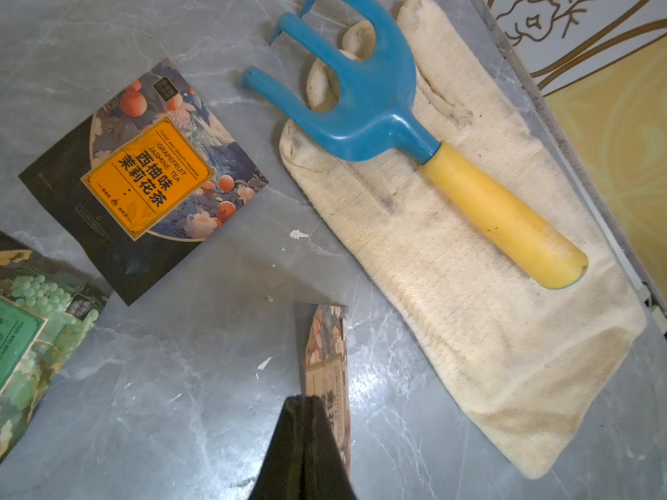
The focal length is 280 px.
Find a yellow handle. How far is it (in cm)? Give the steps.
Pixel: (537, 247)
Opposite edges: (431, 158), (576, 281)
Span in the image = √((576 - 431)² + (281 - 158)²) = 190 px
True span ≈ 10.0 cm
Depth = focal length × true span / span in the image = 280 × 10.0 / 190 = 14.7 cm
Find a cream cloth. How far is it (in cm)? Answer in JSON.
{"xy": [526, 348], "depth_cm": 17.5}
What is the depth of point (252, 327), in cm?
15.0
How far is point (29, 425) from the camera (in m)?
0.129
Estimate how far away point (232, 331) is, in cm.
14.8
